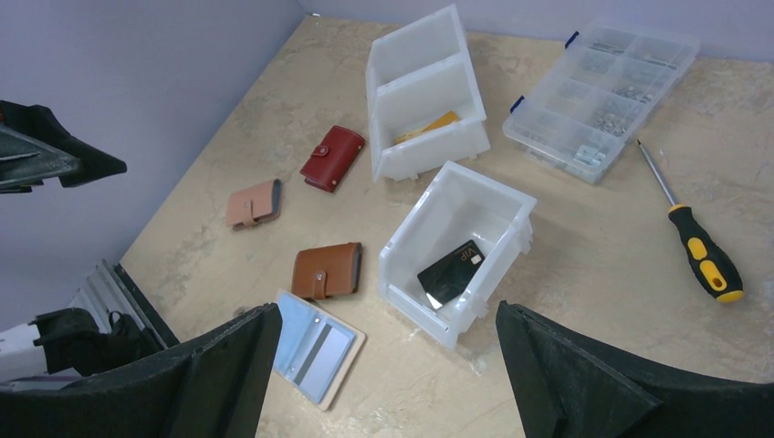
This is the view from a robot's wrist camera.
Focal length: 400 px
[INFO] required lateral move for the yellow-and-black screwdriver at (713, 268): right
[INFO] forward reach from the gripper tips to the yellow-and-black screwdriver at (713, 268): 134 mm
